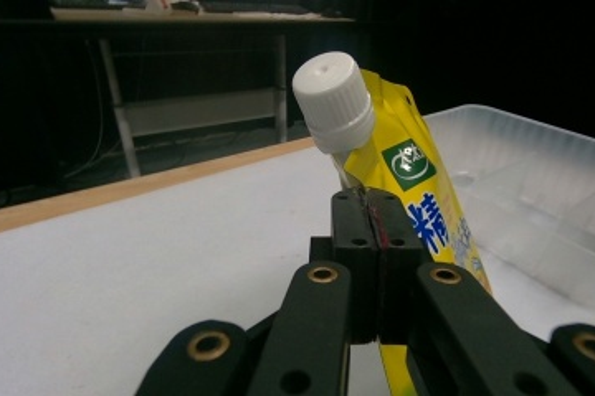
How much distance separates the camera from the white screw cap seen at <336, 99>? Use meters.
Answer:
~0.115 m.
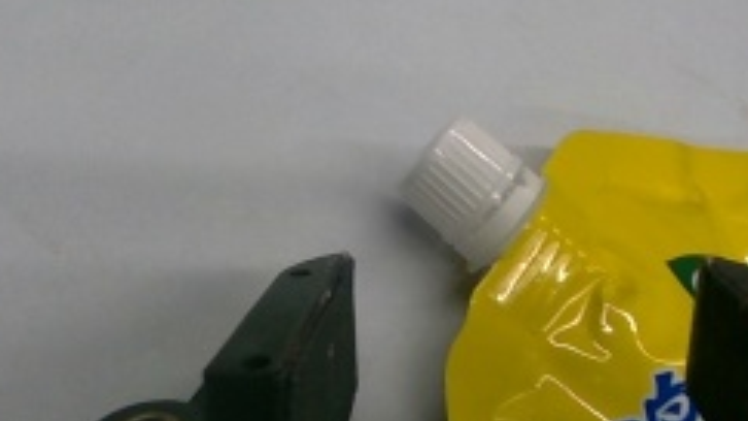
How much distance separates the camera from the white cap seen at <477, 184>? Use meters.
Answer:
~0.121 m.
